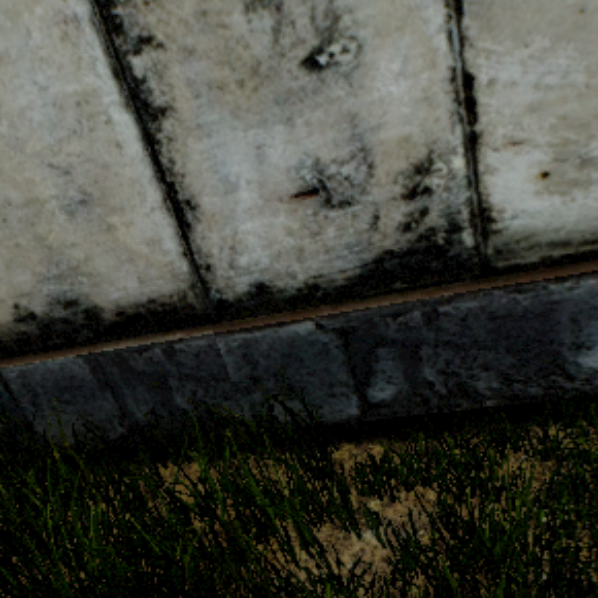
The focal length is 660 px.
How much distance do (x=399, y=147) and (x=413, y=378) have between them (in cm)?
110

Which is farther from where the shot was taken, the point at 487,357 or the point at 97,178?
the point at 487,357

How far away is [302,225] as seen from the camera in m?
2.84

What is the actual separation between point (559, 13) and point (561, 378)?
1.52m

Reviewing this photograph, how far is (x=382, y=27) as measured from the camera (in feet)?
7.97

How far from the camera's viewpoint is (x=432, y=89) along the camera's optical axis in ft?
8.27

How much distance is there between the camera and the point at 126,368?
10.8 feet

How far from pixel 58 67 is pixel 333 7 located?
1.09 meters

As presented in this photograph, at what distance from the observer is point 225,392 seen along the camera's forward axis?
3304mm

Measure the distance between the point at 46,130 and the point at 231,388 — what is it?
147cm

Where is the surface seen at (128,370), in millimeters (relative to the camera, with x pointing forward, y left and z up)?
(3292, 882, -370)

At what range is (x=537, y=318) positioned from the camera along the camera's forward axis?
2.92 m

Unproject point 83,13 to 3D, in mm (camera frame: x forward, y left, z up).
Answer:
(2480, 821, 1067)

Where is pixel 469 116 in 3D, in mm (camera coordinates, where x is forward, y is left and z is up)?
(2558, -615, 668)

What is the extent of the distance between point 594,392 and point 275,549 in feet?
5.28

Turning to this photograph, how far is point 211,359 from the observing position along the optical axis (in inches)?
126

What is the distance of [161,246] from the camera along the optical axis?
2.95 metres

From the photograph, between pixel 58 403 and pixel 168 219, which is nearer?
pixel 168 219

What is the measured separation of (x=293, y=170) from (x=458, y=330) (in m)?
1.02

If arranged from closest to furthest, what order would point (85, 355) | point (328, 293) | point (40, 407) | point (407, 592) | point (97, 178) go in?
point (407, 592)
point (97, 178)
point (328, 293)
point (85, 355)
point (40, 407)

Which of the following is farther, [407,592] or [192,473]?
[192,473]

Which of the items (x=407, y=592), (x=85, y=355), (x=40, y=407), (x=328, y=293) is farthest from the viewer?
(x=40, y=407)

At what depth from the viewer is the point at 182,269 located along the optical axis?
300 centimetres
